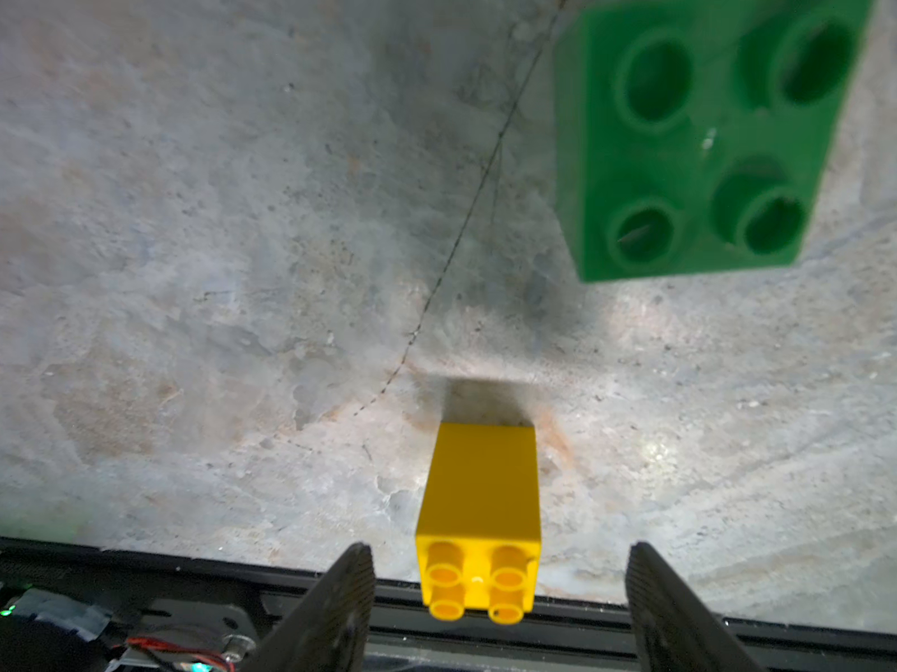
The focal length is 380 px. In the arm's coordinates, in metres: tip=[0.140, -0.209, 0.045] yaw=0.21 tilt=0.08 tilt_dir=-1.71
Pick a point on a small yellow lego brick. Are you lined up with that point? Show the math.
Small yellow lego brick: at (481, 494)
Going straight down, the gripper lands at: (499, 556)
Offset right in the picture ≈ -0.005 m
Offset up in the picture ≈ 0.006 m
Picture right, in the arm's axes = (cos(yaw), sin(yaw)) = (cos(0.21), sin(0.21)) = (0.978, 0.208)
Picture up, in the arm's axes = (-sin(yaw), cos(yaw)) = (-0.208, 0.978)
Move = offset right × picture right + offset up × picture up = -0.005 × (0.978, 0.208) + 0.006 × (-0.208, 0.978) = (-0.006, 0.005) m
New position = tip + move = (0.140, -0.209) + (-0.006, 0.005) = (0.134, -0.204) m
Length of the move = √((-0.006)² + 0.005²) = 0.008 m
Lined up (within 0.02 m)? 0.008 < 0.02, so yes
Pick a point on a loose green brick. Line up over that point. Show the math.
Loose green brick: at (689, 134)
Going straight down, the gripper lands at: (499, 556)
Offset right in the picture ≈ 0.024 m
Offset up in the picture ≈ 0.089 m
Picture right, in the arm's axes = (cos(yaw), sin(yaw)) = (cos(0.21), sin(0.21)) = (0.978, 0.208)
Picture up, in the arm's axes = (-sin(yaw), cos(yaw)) = (-0.208, 0.978)
Move = offset right × picture right + offset up × picture up = 0.024 × (0.978, 0.208) + 0.089 × (-0.208, 0.978) = (0.005, 0.092) m
New position = tip + move = (0.140, -0.209) + (0.005, 0.092) = (0.145, -0.117) m
Length of the move = √(0.005² + 0.092²) = 0.092 m
Lined up before moving (within 0.02 m)? 0.092 ≥ 0.02, so no
